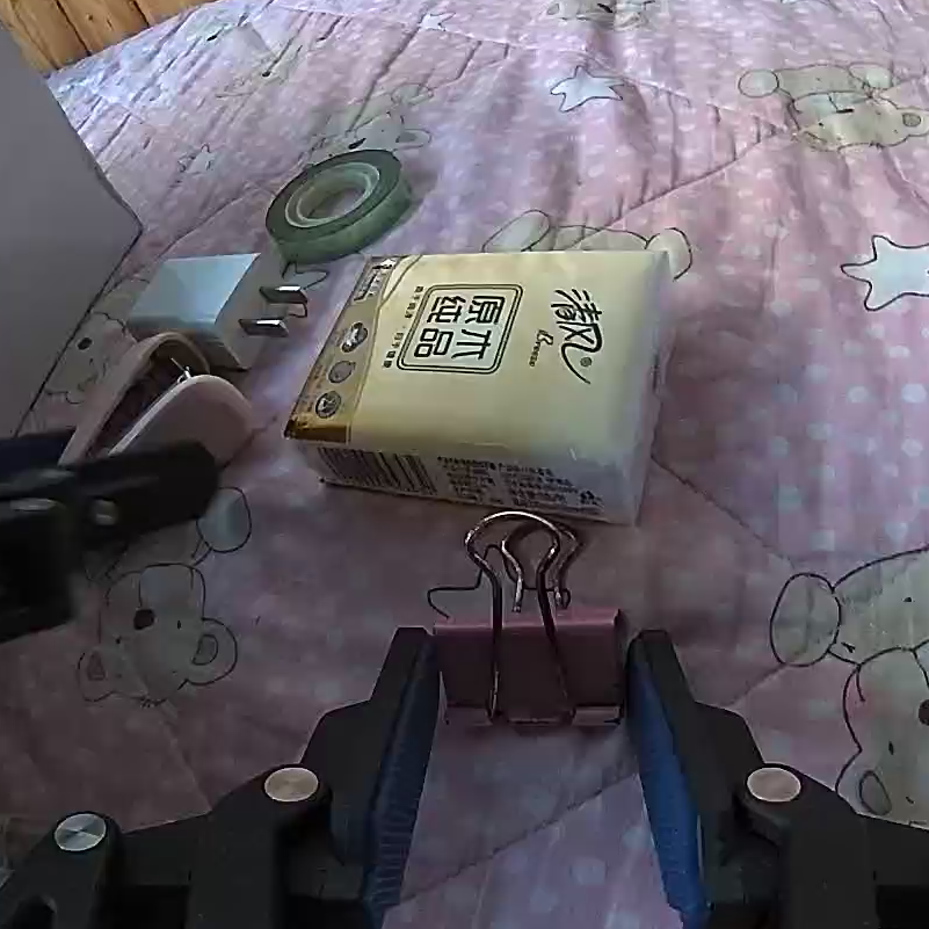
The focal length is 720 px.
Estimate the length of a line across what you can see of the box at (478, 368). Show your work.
Actual span ≈ 5.4 cm
Edges: (462, 501), (493, 255)
Span in the image = sqrt((493 - 462)^2 + (501 - 255)^2) = 248 px
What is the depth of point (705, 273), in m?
0.172
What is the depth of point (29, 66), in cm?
18.1
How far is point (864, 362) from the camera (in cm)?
14.8
